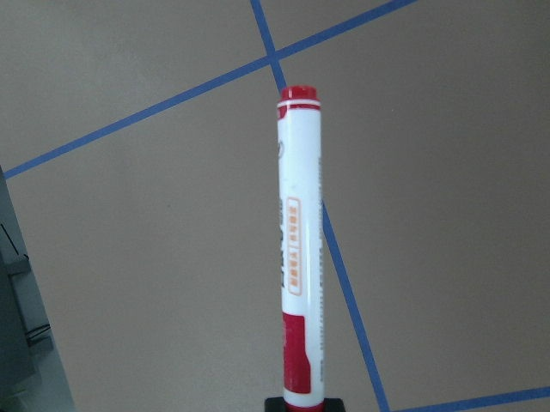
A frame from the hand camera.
estimated depth of the point at column 436, row 59 - 38.4 cm.
the point at column 504, row 36 to the point at column 436, row 59 straight line - 6.0 cm.
farther one between the point at column 216, row 258 and the point at column 445, row 219 - The point at column 216, row 258.
